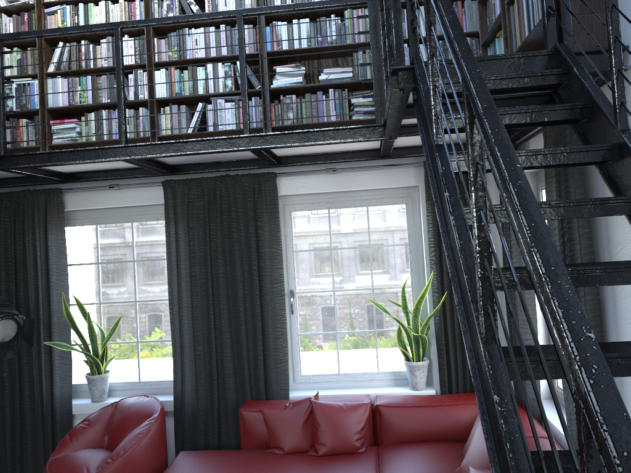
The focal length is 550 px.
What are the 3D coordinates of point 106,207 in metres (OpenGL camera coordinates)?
(-1.76, 0.06, -4.60)

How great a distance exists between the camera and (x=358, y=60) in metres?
4.16

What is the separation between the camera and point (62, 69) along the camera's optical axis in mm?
4362

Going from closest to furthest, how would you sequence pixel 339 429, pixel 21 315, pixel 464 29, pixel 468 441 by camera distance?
pixel 468 441, pixel 339 429, pixel 464 29, pixel 21 315

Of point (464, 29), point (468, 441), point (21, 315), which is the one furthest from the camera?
point (21, 315)

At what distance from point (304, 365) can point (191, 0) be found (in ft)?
10.0

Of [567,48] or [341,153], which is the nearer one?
[567,48]

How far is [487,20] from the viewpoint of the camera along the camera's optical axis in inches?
137

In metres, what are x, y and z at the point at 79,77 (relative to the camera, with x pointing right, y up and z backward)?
(-1.88, 1.09, -4.35)

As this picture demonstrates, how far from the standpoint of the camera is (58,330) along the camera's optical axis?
444cm

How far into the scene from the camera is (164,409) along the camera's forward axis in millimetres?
4398

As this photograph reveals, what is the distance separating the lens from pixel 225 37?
13.9ft

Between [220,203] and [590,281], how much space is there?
3.34 meters

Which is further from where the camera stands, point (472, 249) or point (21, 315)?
point (21, 315)

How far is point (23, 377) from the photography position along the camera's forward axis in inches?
174

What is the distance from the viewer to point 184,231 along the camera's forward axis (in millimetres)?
4389

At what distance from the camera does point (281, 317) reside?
4311 millimetres

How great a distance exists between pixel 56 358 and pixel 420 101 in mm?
3734

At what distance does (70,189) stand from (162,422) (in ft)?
6.66

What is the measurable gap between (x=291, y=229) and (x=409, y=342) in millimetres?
1306

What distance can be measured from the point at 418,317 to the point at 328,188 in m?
1.23

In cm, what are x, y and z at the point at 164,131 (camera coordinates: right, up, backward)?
(-118, 65, -426)

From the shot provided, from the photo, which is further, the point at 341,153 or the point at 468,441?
the point at 341,153
